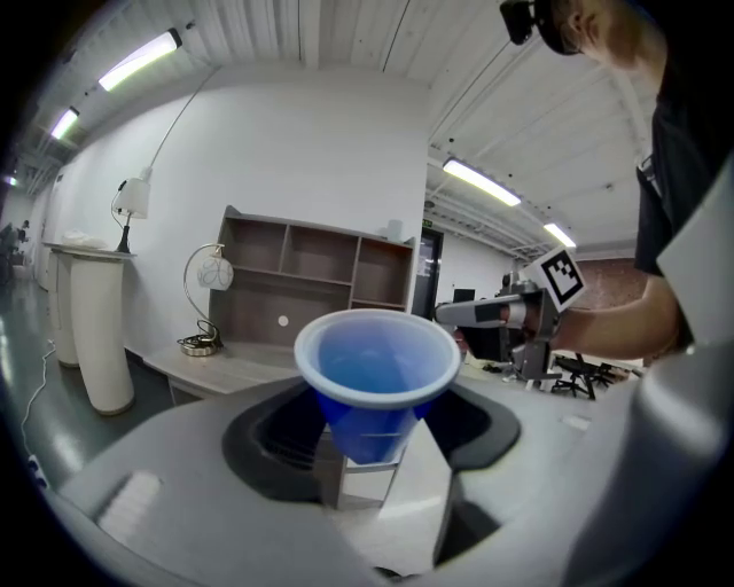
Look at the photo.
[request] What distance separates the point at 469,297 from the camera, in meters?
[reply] ~2.911 m
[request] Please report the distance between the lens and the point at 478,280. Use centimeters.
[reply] ~377.8 cm
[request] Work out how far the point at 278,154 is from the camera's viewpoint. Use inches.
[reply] ~29.0 in
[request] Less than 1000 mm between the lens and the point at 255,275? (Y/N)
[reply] Y
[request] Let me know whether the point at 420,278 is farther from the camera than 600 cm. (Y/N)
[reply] N
